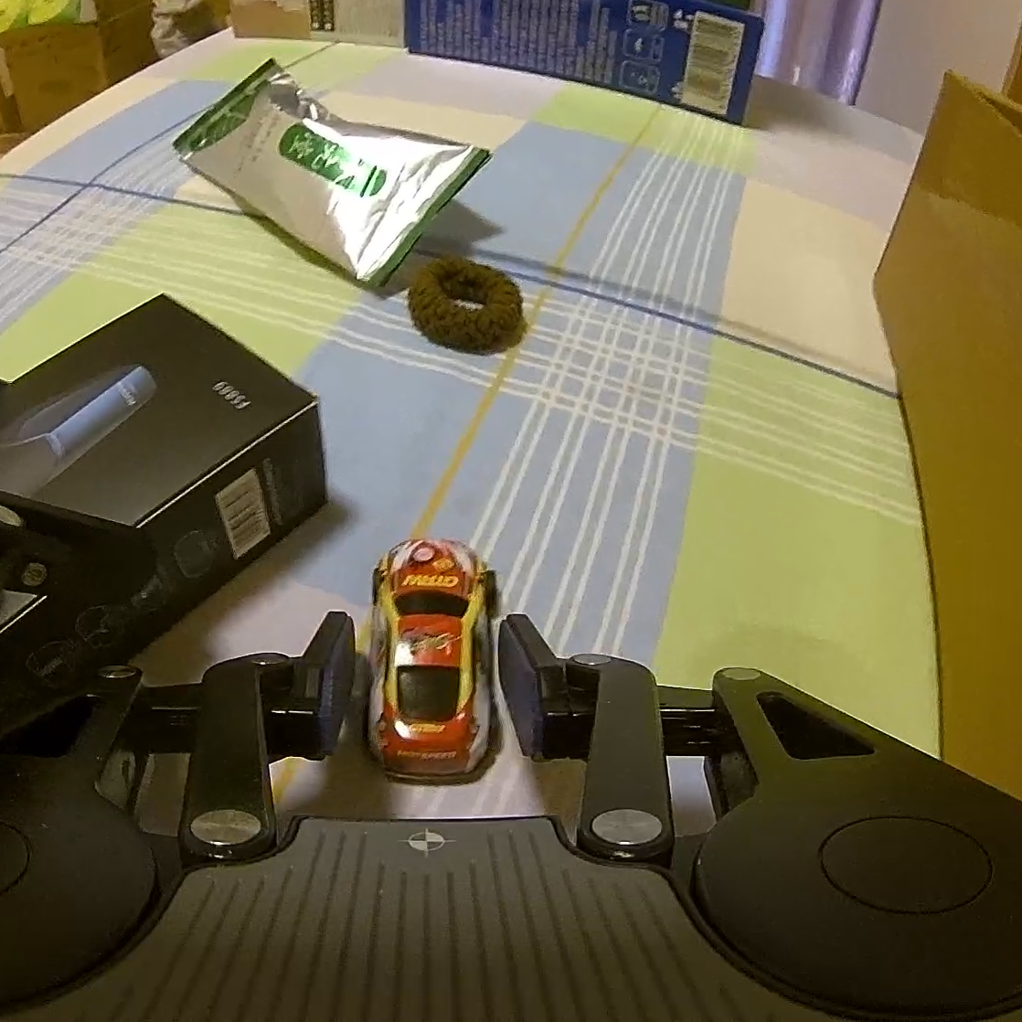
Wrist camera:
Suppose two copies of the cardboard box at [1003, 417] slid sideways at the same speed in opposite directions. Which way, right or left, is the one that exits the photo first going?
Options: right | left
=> right
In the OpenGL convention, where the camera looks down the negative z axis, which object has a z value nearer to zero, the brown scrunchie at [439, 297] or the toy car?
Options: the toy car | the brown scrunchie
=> the toy car
